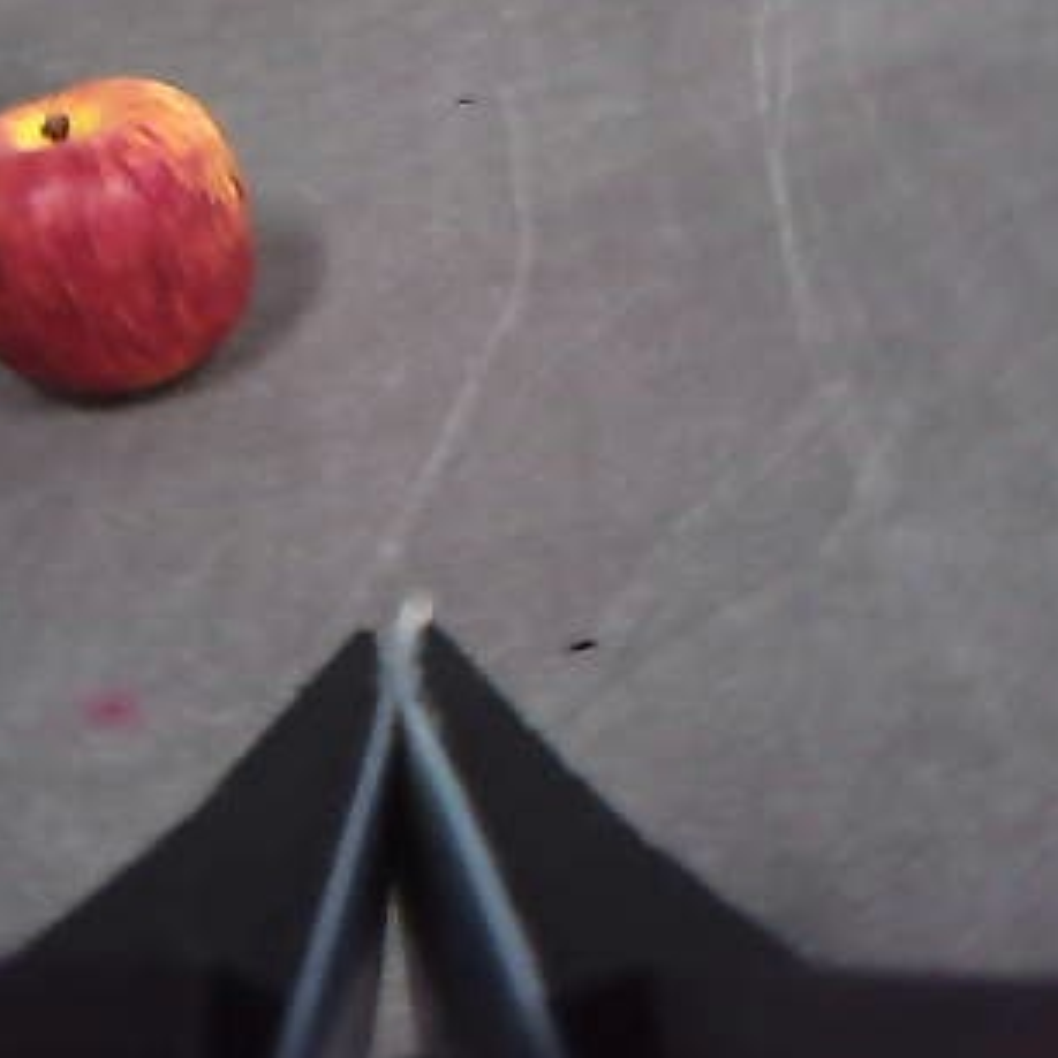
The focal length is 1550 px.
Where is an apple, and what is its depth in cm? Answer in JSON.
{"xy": [88, 229], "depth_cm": 34.0}
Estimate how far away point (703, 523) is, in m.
0.314
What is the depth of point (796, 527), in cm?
30.9
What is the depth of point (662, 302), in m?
0.382
